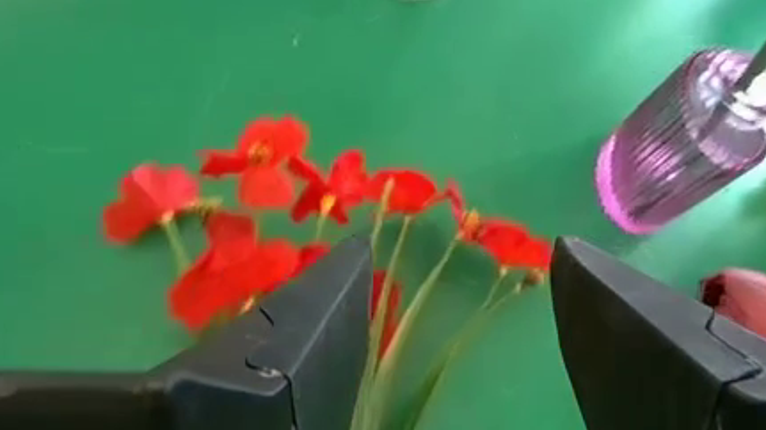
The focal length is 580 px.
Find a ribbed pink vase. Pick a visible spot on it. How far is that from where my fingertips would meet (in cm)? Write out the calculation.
Where the fingertips would meet: at (446, 262), depth ≈ 11.0 cm
Ribbed pink vase: at (690, 141), depth ≈ 23.7 cm
Ahead = object depth - fingertip depth = 23.7 - 11.0 = 12.7 cm
Right of the fingertips ≈ 11.3 cm
Down from the fingertips ≈ -2.8 cm
Distance = √(ahead² + right² + down²) = √(12.7² + 11.3² + (-2.8)²) = 17.2 cm
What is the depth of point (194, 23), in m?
0.285
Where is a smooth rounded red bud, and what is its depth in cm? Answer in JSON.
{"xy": [749, 297], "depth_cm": 25.5}
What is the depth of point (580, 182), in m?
0.299
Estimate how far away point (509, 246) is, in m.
0.243
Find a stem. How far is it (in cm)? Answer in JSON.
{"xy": [167, 224], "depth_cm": 22.4}
